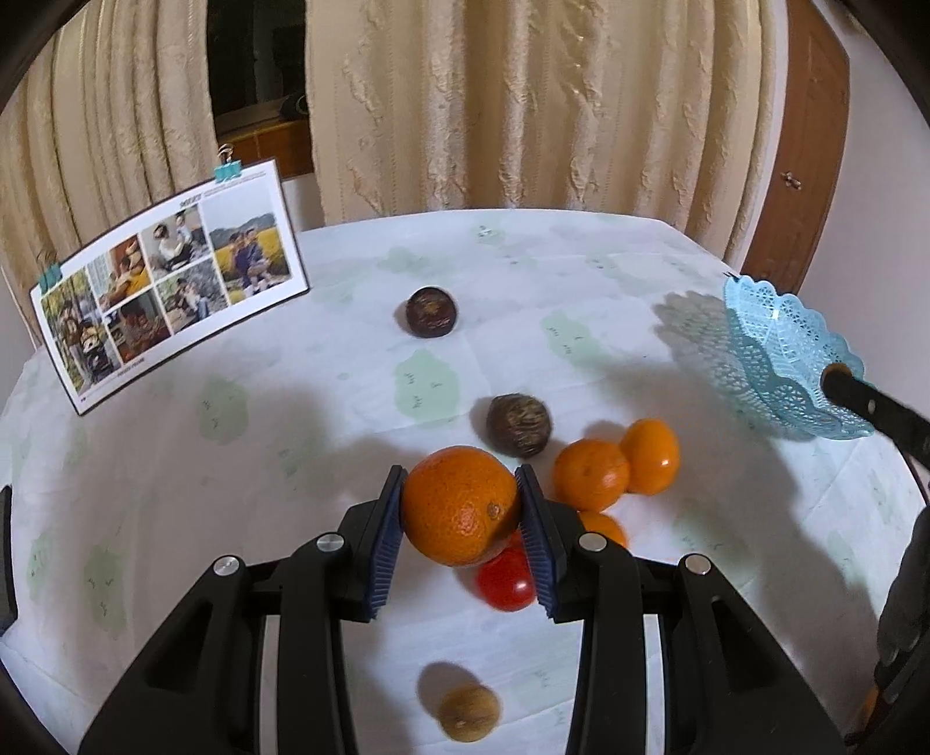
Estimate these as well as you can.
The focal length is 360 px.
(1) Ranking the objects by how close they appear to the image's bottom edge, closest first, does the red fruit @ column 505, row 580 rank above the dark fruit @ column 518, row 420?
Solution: Yes
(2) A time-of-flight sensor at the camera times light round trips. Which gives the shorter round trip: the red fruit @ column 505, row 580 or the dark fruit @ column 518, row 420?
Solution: The red fruit
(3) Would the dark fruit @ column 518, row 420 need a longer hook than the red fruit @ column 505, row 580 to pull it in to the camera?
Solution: Yes
